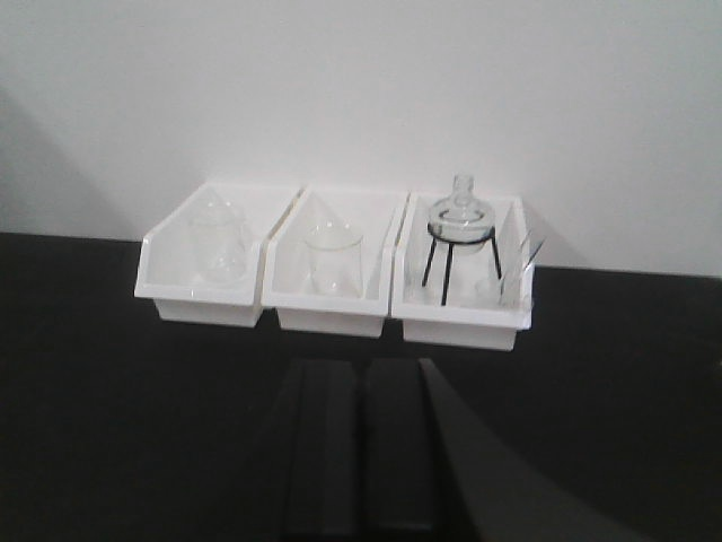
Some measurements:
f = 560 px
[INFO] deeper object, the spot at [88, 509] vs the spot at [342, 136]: the spot at [342, 136]
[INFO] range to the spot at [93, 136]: 85.9 centimetres
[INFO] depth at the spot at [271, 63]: 75.6 centimetres
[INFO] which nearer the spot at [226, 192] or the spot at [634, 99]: the spot at [634, 99]
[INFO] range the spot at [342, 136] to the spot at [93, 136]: 39.0 centimetres
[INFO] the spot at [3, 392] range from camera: 62.7 centimetres
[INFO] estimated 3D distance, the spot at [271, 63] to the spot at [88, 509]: 56.1 centimetres
